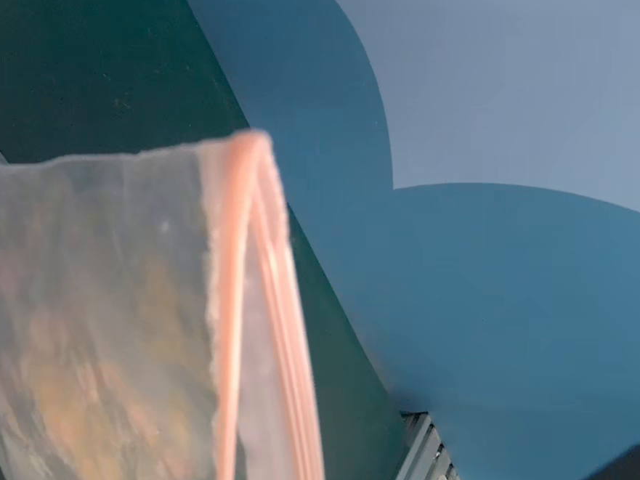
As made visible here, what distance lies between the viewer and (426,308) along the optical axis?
0.524 metres

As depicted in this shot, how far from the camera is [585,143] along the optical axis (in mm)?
433

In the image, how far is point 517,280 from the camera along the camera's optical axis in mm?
485

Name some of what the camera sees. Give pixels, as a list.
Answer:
- bag [103,345]

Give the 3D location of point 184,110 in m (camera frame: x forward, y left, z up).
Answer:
(0.424, 0.116, 0.099)

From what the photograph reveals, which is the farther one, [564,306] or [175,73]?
[564,306]

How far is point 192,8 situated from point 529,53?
10.94 inches

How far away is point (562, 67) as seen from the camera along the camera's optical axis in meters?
0.422

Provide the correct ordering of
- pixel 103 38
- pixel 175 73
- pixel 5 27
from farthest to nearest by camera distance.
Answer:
pixel 175 73 → pixel 103 38 → pixel 5 27

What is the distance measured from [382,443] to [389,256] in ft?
0.601

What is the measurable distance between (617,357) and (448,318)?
13.9 centimetres

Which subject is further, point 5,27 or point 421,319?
point 421,319

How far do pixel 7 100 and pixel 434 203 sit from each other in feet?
1.161

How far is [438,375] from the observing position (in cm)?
54.9

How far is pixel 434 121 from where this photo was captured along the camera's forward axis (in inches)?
18.23

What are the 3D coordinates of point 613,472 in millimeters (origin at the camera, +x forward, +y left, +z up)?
(120, -66, -51)

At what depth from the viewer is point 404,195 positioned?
491mm

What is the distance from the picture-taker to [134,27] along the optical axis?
40.7 centimetres
